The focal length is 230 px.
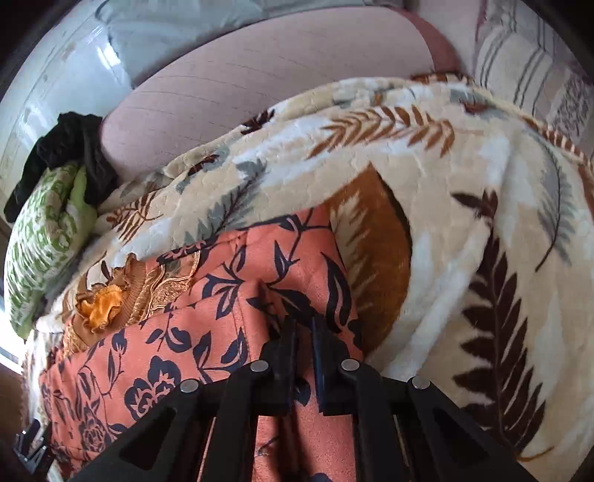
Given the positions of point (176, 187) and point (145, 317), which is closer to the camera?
point (145, 317)

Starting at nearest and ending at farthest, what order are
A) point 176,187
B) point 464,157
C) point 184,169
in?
point 464,157, point 176,187, point 184,169

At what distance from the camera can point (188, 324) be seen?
0.419ft

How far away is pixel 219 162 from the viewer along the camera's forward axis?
26.5 centimetres

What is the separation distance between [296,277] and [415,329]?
7.1 cm

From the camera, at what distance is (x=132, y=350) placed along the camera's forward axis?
0.132 meters

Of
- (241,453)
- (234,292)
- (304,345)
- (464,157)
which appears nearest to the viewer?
(241,453)

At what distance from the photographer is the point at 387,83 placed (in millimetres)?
255

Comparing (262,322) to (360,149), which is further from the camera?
(360,149)

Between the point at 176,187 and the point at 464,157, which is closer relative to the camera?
the point at 464,157

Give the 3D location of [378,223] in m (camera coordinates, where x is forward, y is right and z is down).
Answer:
(0.158, 0.056, -0.028)

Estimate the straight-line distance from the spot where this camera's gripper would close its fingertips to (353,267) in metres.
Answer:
0.049

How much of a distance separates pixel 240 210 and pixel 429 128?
8.72 inches

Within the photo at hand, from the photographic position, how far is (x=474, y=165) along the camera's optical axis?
0.150 m

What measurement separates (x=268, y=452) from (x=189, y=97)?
41.3 centimetres

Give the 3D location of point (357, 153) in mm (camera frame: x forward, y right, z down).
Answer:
(201, 55, -106)

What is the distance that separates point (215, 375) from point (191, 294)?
63 mm

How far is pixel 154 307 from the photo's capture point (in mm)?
166

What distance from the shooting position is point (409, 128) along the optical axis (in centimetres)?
20.2

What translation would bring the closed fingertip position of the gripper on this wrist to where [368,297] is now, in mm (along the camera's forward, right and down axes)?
(4, 40, -15)

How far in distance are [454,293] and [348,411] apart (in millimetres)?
87

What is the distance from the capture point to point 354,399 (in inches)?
2.46

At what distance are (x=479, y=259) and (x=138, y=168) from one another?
45.9cm

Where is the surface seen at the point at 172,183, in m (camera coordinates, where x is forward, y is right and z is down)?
(0.298, -0.198, -0.121)

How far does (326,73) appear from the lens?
0.255 metres

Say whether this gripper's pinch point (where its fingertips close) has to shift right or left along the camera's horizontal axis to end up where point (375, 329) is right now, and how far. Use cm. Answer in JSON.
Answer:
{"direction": "right", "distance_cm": 4.1}

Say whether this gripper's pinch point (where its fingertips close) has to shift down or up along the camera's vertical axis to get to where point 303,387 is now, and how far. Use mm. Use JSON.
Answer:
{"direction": "down", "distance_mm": 20}
